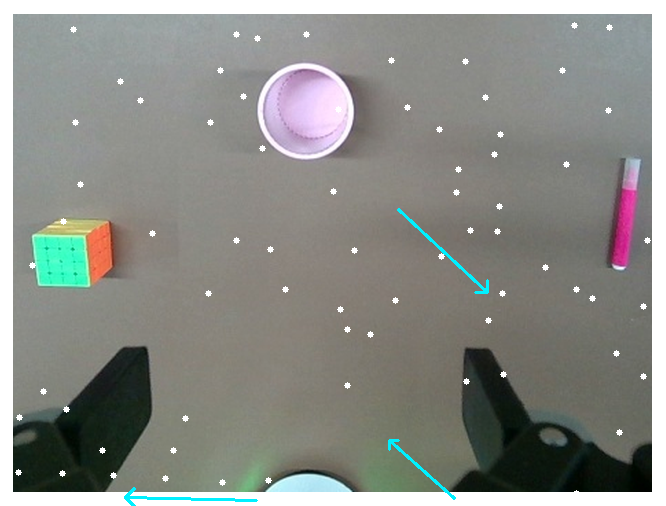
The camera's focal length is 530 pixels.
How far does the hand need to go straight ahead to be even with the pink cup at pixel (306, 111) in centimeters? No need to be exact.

43 centimetres

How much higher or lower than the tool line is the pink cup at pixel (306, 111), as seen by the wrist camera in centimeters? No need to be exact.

Up: 10 centimetres

